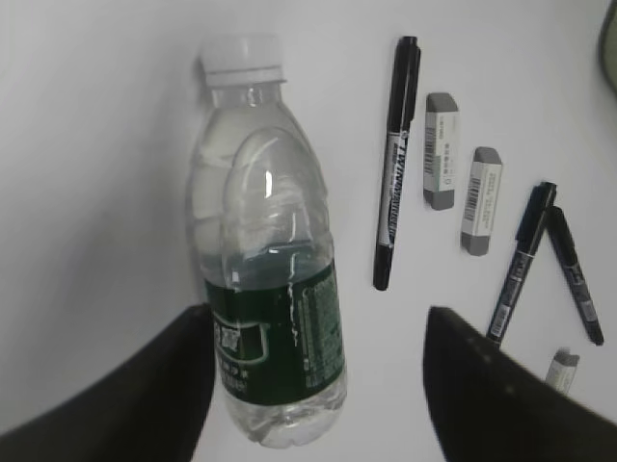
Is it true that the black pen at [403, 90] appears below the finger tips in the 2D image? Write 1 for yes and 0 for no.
0.
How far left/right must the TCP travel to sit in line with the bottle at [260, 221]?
22 millimeters to the left.
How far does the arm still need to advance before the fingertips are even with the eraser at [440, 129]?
159 millimeters.
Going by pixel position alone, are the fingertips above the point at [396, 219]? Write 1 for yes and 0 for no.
0.
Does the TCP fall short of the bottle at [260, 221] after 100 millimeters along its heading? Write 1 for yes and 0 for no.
0
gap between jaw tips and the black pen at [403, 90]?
166 millimeters.
